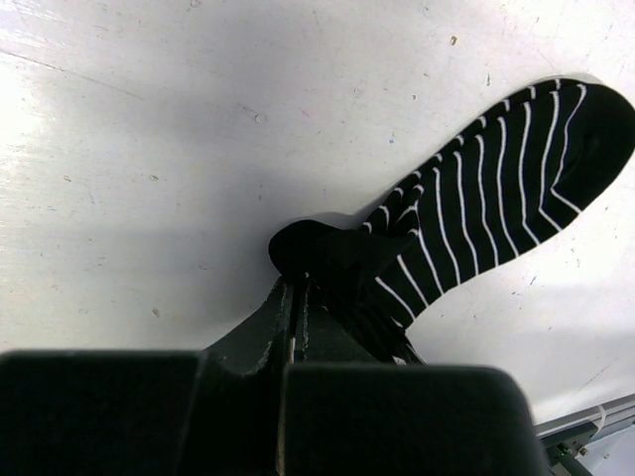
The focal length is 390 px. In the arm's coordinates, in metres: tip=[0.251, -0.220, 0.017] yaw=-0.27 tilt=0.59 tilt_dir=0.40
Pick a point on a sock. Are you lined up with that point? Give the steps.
Sock: pixel (530, 164)
Spot straight below the gripper: (290, 273)
Offset right in the picture ≈ 0.118 m
Offset up in the picture ≈ 0.033 m
Picture right, in the arm's axes = (cos(yaw), sin(yaw)) = (cos(-0.27), sin(-0.27)) = (0.964, -0.267)
Picture up, in the arm's axes = (-sin(yaw), cos(yaw)) = (0.267, 0.964)
Move = offset right · picture right + offset up · picture up = 0.118 · (0.964, -0.267) + 0.033 · (0.267, 0.964) = (0.123, 0.000) m
Target = tip + move = (0.251, -0.220) + (0.123, 0.000) = (0.374, -0.220) m
Distance to move = √(0.123² + 0.000²) = 0.123 m
Lined up (within 0.02 m)? 0.123 ≥ 0.02, so no
